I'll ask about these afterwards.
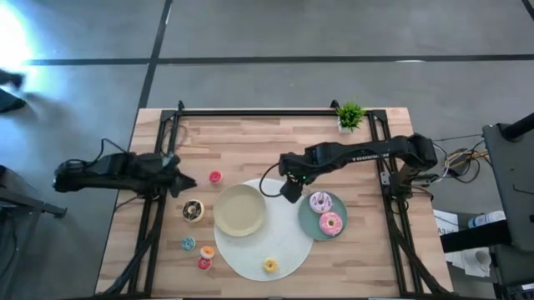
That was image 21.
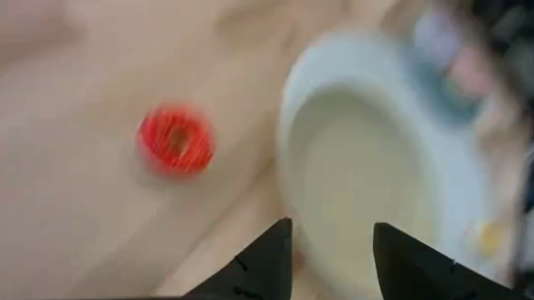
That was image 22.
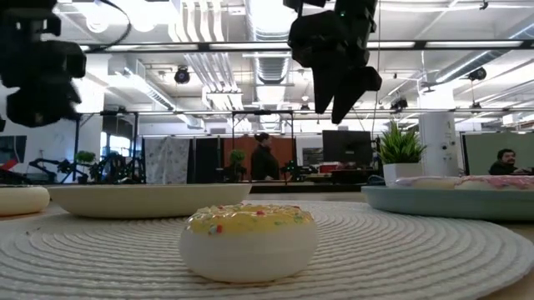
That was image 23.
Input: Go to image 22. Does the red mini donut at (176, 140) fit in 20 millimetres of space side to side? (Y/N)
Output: N
